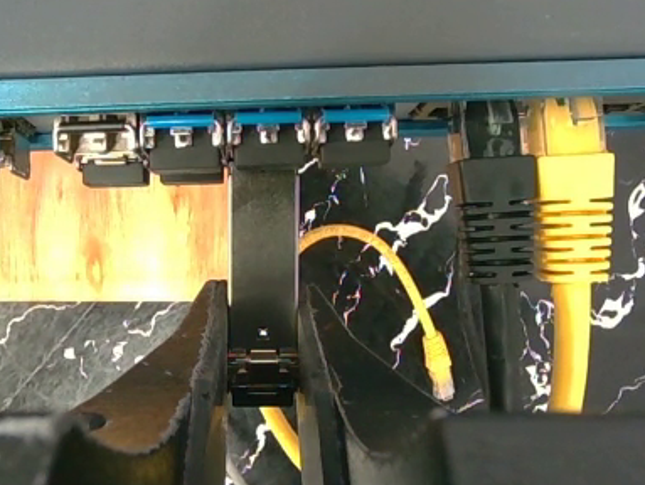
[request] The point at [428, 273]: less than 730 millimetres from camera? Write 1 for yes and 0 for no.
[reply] 1
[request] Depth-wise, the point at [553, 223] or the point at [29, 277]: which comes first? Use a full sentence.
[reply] Comparing how far the point at [553, 223] and the point at [29, 277] are from the camera, the nearer is the point at [553, 223].
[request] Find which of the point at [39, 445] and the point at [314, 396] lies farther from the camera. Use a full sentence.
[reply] Of the point at [39, 445] and the point at [314, 396], the one sitting further away is the point at [314, 396].
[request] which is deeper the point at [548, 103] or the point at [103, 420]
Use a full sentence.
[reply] Between the point at [548, 103] and the point at [103, 420], the one lying at greater depth is the point at [548, 103].
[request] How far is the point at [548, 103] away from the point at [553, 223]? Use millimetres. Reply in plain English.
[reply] Straight-line distance, the point at [548, 103] to the point at [553, 223]: 21 millimetres.
